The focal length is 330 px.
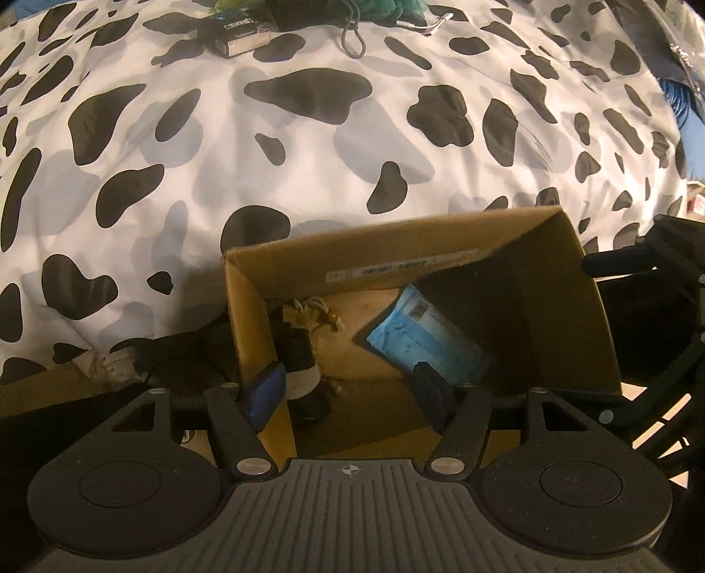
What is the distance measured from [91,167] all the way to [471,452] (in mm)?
291

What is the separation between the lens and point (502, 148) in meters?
0.26

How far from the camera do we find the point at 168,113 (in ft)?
0.65

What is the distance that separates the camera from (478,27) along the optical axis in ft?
1.08

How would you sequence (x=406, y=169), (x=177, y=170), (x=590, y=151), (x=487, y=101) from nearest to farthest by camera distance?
(x=177, y=170) < (x=406, y=169) < (x=487, y=101) < (x=590, y=151)

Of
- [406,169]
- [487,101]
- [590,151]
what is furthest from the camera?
[590,151]

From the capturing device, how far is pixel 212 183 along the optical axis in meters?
0.20

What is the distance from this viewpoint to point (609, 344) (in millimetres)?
198

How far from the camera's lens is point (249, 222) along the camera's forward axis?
212 millimetres

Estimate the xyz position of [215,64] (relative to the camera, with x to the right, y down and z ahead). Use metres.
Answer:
(-0.122, -0.208, 0.224)

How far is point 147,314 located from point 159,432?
0.21 meters

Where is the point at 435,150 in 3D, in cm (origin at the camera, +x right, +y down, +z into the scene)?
(7.0, -11.9, 24.6)

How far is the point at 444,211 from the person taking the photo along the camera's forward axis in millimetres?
254

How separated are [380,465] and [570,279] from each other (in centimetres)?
24.6

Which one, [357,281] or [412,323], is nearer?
[357,281]

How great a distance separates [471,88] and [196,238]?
29.1cm

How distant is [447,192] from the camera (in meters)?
0.25

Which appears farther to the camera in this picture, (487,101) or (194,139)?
(487,101)

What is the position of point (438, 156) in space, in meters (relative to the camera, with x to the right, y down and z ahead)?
(0.072, -0.113, 0.246)

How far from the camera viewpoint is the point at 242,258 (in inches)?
6.98

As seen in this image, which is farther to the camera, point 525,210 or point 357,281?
point 357,281

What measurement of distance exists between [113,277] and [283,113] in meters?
0.18

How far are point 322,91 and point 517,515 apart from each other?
0.940ft
